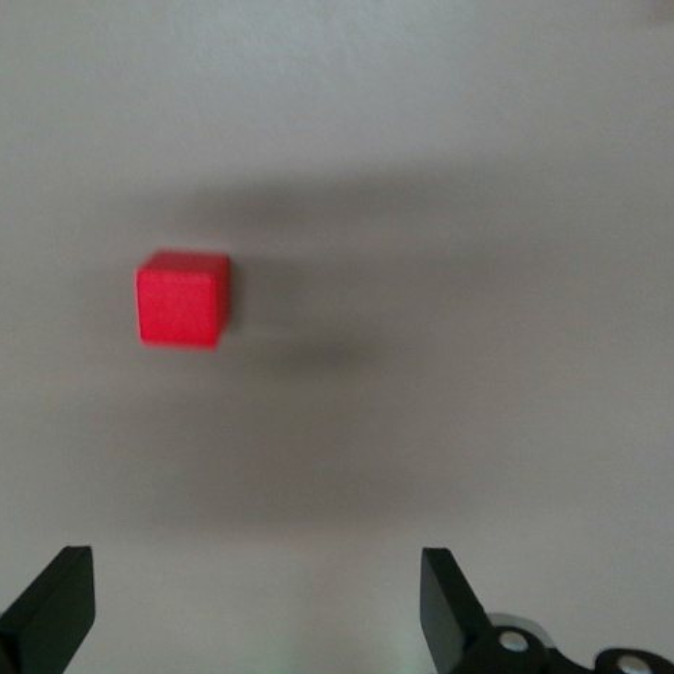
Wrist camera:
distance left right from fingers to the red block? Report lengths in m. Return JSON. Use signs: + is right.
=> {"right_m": -0.056}
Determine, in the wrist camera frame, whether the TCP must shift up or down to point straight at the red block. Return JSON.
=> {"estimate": "up"}
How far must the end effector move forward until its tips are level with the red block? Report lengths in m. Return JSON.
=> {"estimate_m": 0.172}
